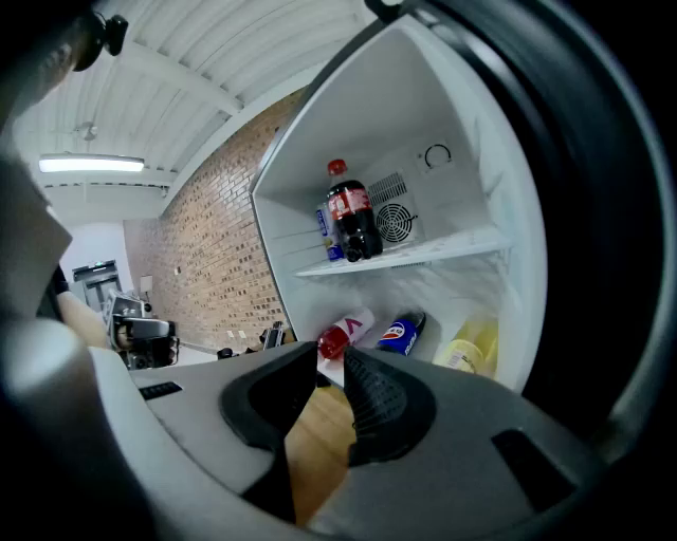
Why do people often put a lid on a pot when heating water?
A lid keeps heat in, so the water boils faster.
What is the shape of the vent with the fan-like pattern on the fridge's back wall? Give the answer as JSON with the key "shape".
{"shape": "round"}
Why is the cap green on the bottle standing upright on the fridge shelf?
The cap on that upright bottle is red, not green.
Answer this for the image: the blue-labelled cola bottle at pixel (402, 333) closer to the camera than the red bottle at pixel (344, 333)?
yes
How far does the camera sit from the yellow bottle at pixel (471, 343)?
17.4 cm
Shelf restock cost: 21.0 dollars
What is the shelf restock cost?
The shelf restock cost is 21.0 dollars.
Which is closest to the camera between pixel (213, 288) and pixel (472, 209)?
pixel (472, 209)
At what distance from the camera does pixel (261, 212) appear?
32.8 cm
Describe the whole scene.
A gripper with dark fingers is pointed toward an open fridge with a white interior that holds several drinks on two levels. Beyond the fridge there is a brick wall, a white ceiling and a long bright light.
